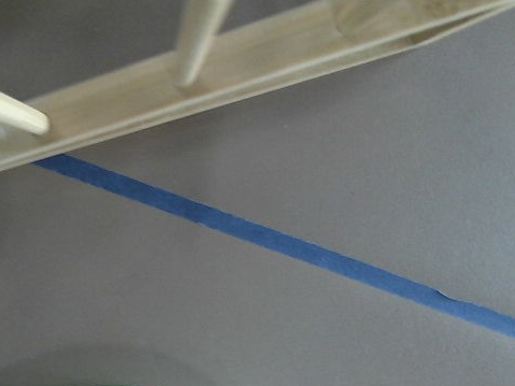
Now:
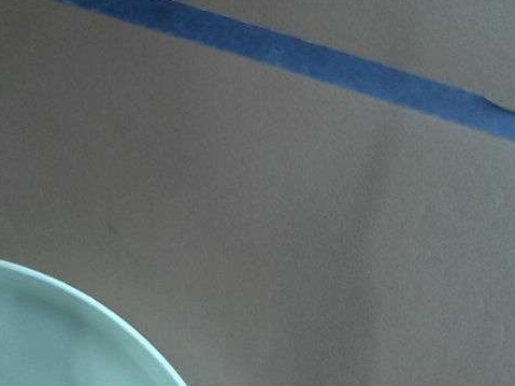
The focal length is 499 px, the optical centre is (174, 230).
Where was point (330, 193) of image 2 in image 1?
[348, 340]
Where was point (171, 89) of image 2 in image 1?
[255, 274]
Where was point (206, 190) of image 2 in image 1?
[274, 336]
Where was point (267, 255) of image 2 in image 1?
[309, 377]
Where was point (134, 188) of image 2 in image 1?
[228, 334]
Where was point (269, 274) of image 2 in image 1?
out of view
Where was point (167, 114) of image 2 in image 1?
[251, 289]
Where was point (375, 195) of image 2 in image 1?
[374, 341]
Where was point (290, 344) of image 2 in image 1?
out of view
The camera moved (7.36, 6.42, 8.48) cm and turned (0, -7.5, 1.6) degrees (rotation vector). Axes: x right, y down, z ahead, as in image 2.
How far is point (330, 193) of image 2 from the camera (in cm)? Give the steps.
In image 1: (348, 340)
Lens distortion: small
Corrected for the turn = (348, 340) rotated by (0, 7.5, -1.6) degrees = (428, 340)
Shift in y = 340 - 193 = 147 px
Pixels from centre = 340 - 230 = 110 px
Depth = (focal length × move down - pixels from centre × move ahead) / shift = (499 × 6.42 - 110 × 8.48) / 147 = (3203.58 - 932.8) / 147 = 2270.78 / 147 = 15.4 cm
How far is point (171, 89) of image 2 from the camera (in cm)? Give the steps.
In image 1: (255, 274)
Lens distortion: small
Corrected for the turn = (255, 274) rotated by (0, 7.5, -1.6) degrees = (325, 272)
Shift in y = 272 - 89 = 183 px
Pixels from centre = 272 - 230 = 42 px
Depth = (focal length × move down - pixels from centre × move ahead) / shift = (499 × 6.42 - 42 × 8.48) / 183 = (3203.58 - 356.16) / 183 = 2847.42 / 183 = 15.6 cm
